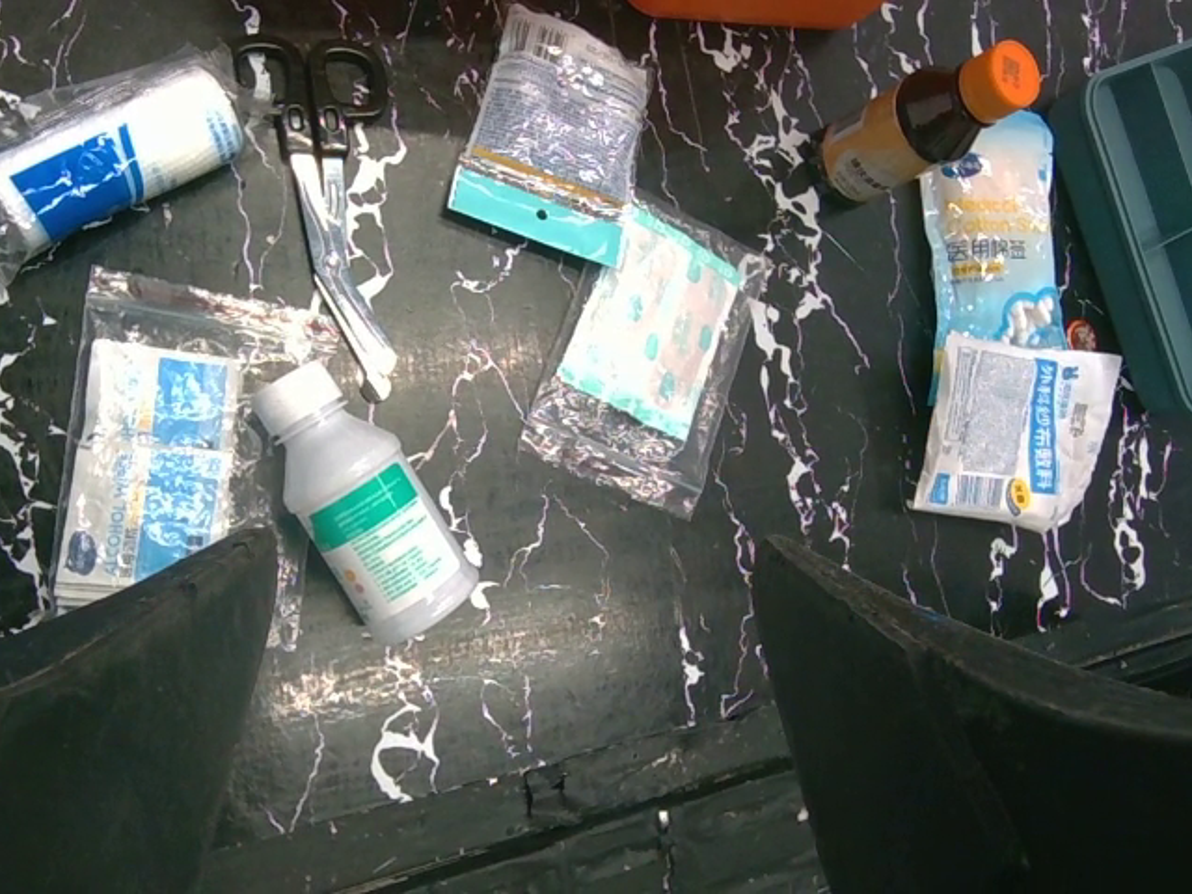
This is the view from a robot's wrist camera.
<question>If a laser dot intended for the white packet at x=1023, y=408 fell on the bottle at x=354, y=492, would the dot be off to the left or right of where it should be?</question>
<answer>Left.</answer>
<question>In the camera's image, would moving the bottle at x=354, y=492 straight to the left head it toward the white packet at x=1023, y=408?</question>
<answer>No.</answer>
